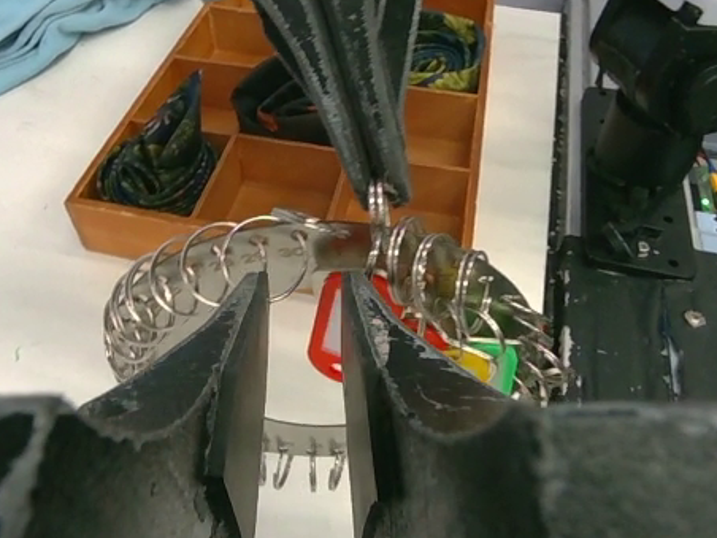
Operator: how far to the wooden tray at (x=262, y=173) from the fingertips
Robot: 31.3 centimeters.
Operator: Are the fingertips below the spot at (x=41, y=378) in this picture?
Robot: No.
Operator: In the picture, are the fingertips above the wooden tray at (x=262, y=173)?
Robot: No.
